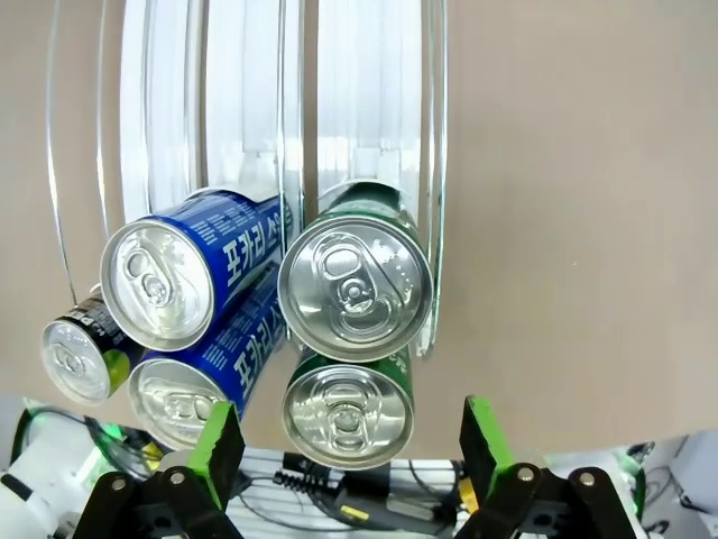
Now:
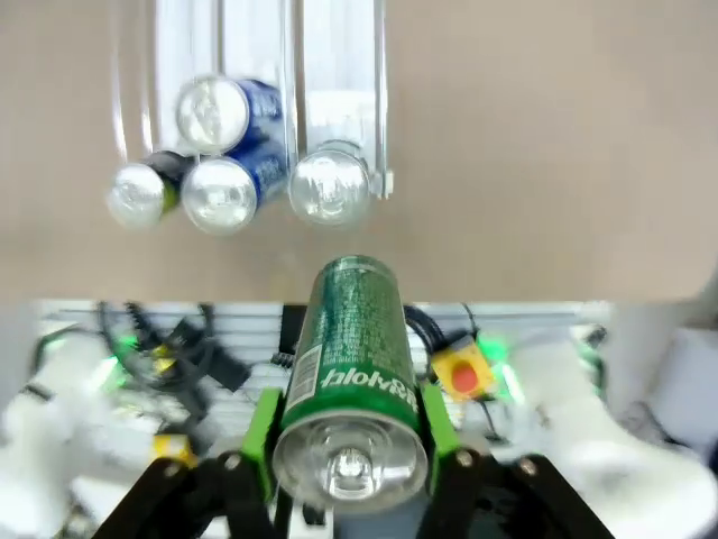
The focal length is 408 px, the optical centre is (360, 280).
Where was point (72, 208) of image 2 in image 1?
[33, 308]
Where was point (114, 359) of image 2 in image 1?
[97, 450]
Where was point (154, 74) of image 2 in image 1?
[116, 153]
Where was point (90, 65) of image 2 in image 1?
[43, 133]
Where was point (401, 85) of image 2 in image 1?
[458, 190]
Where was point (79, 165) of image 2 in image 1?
[36, 260]
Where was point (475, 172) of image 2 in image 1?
[546, 309]
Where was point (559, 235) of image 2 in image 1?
[633, 376]
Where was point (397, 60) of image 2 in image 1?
[455, 152]
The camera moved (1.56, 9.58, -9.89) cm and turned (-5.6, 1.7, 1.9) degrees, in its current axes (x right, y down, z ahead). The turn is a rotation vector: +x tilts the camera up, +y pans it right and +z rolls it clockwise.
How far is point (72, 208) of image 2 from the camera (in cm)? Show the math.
Same point in image 1: (33, 308)
Lens distortion: too large to triangulate
Estimated depth ≈ 39.9 cm
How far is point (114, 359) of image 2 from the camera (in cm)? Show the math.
Same point in image 1: (97, 450)
Lens distortion: too large to triangulate
Estimated depth ≈ 63.0 cm
